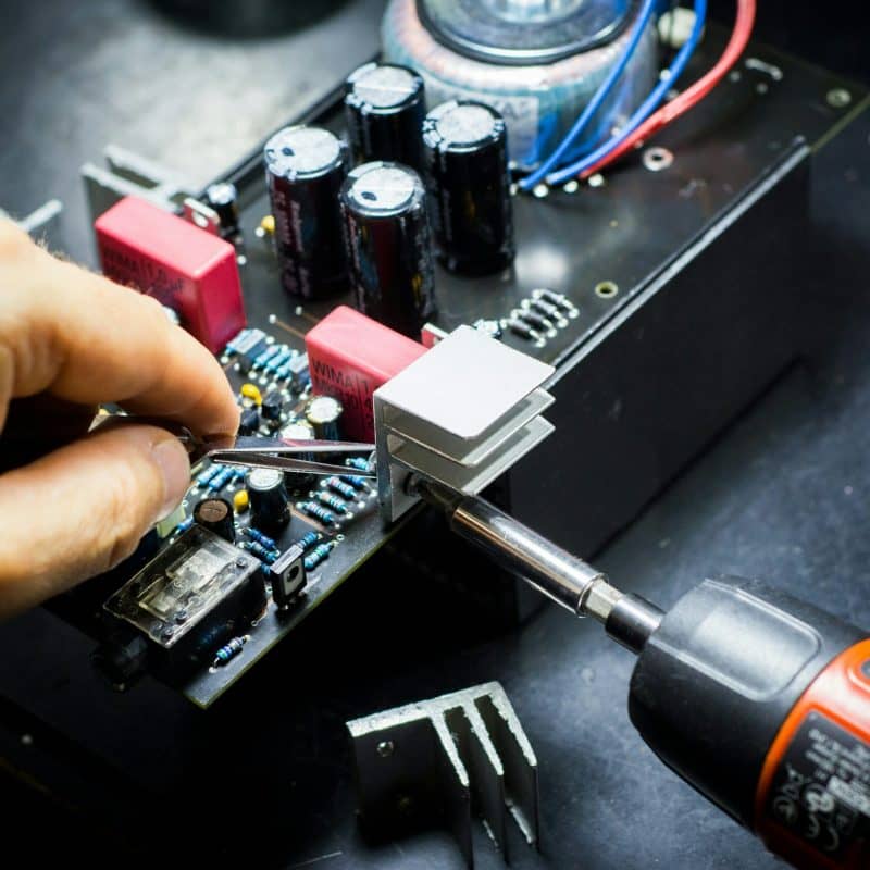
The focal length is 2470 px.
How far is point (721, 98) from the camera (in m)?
0.530
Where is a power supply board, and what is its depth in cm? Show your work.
Location: (507, 303)
Edge pixels: (88, 624), (800, 64)
Size in the image = sqrt((800 - 88)^2 + (624 - 64)^2) = 906 px
Actual size ≈ 17.9 cm
Distance from the camera = focal length * actual size / size in the image = 2470 * 17.9 / 906 = 48.8 cm
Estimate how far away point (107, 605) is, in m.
0.427
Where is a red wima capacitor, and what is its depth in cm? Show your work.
Location: (356, 364)
Edge pixels: (356, 311), (357, 439)
Size in the image = sqrt((357 - 356)^2 + (439 - 311)^2) = 128 px
Actual size ≈ 2.4 cm
Distance from the camera = focal length * actual size / size in the image = 2470 * 2.4 / 128 = 46.3 cm
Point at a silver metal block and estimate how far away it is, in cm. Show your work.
Location: (457, 418)
Edge pixels: (378, 479), (533, 359)
Size in the image = sqrt((533 - 378)^2 + (479 - 359)^2) = 196 px
Actual size ≈ 3.4 cm
Distance from the camera = focal length * actual size / size in the image = 2470 * 3.4 / 196 = 42.8 cm
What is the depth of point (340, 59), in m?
0.604
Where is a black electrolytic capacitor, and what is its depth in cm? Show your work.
Location: (469, 187)
Edge pixels: (458, 100), (480, 274)
Size in the image = sqrt((480 - 458)^2 + (274 - 100)^2) = 175 px
Actual size ≈ 3.4 cm
Distance from the camera = focal length * actual size / size in the image = 2470 * 3.4 / 175 = 48.0 cm
